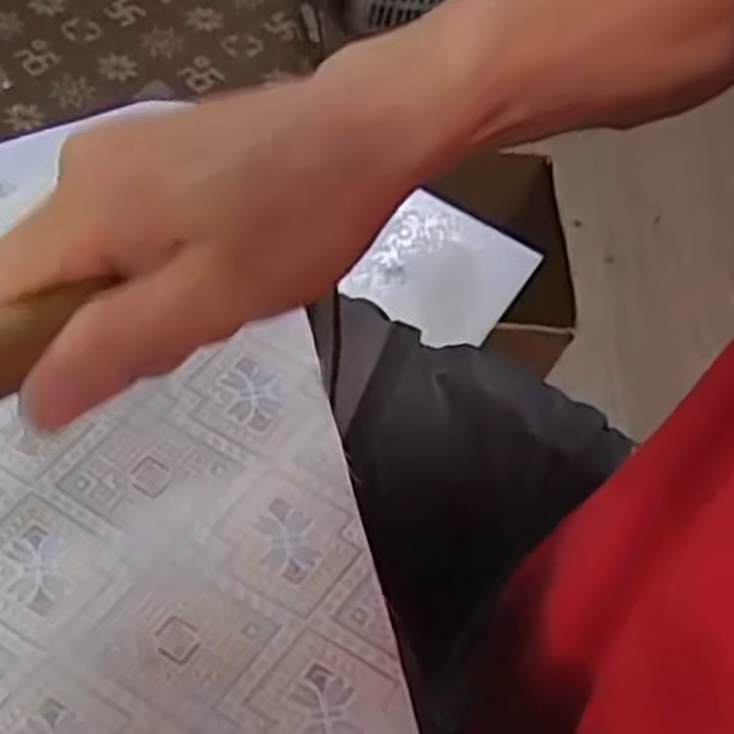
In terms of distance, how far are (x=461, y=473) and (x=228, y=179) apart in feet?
1.081

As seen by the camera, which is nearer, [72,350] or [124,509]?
[72,350]

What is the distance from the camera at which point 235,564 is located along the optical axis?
0.342 metres

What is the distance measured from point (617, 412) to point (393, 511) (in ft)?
3.635

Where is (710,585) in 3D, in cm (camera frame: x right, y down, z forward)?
(10.7, 7.3, 30.1)

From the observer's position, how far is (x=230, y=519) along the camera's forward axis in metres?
0.352

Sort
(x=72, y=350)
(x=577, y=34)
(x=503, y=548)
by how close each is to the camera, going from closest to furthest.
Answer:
(x=72, y=350)
(x=577, y=34)
(x=503, y=548)

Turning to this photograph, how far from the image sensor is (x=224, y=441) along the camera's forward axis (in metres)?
0.373

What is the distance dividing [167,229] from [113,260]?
1.7 cm

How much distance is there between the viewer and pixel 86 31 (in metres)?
0.515

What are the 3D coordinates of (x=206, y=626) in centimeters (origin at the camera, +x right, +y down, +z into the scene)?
(-6.2, 10.2, 32.4)

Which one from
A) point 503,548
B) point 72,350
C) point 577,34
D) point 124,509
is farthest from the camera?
point 503,548

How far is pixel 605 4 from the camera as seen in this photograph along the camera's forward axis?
307 mm

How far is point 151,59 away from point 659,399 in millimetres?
1206

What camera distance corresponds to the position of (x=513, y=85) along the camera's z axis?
299 millimetres

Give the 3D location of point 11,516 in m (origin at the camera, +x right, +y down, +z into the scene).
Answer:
(-0.145, 0.061, 0.331)

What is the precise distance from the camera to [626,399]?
61.59 inches

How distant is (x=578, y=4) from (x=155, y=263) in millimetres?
157

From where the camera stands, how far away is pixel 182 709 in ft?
0.992

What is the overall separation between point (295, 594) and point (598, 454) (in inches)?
10.89

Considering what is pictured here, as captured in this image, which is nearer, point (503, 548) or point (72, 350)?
point (72, 350)

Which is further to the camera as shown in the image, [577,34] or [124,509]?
[124,509]

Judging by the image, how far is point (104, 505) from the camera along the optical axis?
34.4 centimetres
